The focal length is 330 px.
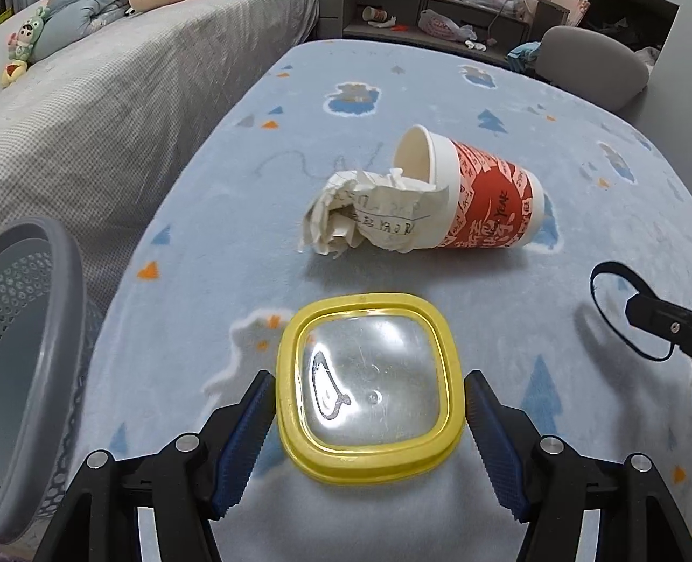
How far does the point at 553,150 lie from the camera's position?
0.951ft

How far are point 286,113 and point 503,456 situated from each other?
314 millimetres

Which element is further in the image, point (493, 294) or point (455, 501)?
point (493, 294)

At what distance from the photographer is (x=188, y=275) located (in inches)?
7.20

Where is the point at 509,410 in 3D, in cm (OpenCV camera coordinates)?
(4.8, 3.8, 8.3)

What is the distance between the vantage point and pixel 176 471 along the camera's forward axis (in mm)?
61

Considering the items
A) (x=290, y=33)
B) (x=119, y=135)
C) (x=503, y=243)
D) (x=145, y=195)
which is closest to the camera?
(x=503, y=243)

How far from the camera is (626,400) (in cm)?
14.3

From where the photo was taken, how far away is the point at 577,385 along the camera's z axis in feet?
0.494

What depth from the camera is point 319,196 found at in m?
0.150

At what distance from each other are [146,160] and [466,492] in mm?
607

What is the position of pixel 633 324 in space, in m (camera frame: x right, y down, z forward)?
(0.159, 0.022, 0.132)

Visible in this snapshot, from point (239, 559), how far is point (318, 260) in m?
0.163

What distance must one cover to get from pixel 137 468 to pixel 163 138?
1.961ft

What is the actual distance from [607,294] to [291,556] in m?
0.257

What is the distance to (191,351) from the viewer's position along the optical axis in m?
0.157

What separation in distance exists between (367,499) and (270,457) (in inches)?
1.85

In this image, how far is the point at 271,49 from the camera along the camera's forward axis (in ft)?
2.749

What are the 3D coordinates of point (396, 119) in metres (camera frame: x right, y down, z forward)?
(0.045, -0.155, 0.287)

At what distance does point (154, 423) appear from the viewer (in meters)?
0.134

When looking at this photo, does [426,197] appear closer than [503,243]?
Yes

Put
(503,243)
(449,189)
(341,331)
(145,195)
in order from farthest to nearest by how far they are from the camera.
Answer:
(145,195), (503,243), (449,189), (341,331)

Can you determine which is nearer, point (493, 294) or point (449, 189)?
point (449, 189)
